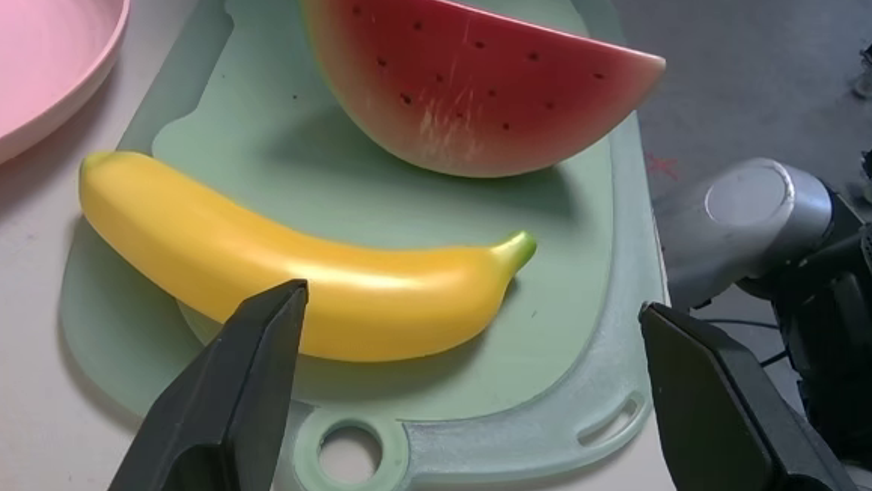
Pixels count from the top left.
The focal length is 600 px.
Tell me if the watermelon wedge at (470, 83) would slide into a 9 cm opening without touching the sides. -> Yes
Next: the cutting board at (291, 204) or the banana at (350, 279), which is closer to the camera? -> The banana
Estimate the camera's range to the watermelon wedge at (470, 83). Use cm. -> Roughly 21.3 cm
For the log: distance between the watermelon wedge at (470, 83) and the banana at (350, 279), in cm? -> Roughly 8.9 cm
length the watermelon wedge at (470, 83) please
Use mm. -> Roughly 111 mm
